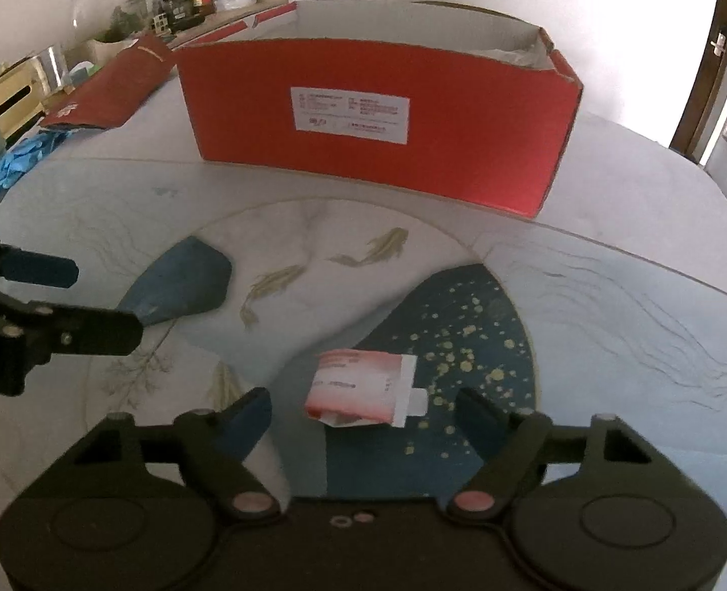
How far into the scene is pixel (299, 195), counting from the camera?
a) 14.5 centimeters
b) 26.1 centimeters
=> b
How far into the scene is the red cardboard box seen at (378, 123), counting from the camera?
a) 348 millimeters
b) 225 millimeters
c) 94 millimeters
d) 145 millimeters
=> b
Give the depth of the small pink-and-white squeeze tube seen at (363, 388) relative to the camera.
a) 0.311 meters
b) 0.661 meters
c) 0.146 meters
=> c
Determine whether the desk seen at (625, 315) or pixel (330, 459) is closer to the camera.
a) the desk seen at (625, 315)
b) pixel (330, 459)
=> b
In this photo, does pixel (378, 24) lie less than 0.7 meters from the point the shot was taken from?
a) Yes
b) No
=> a
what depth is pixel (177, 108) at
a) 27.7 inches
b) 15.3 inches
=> b
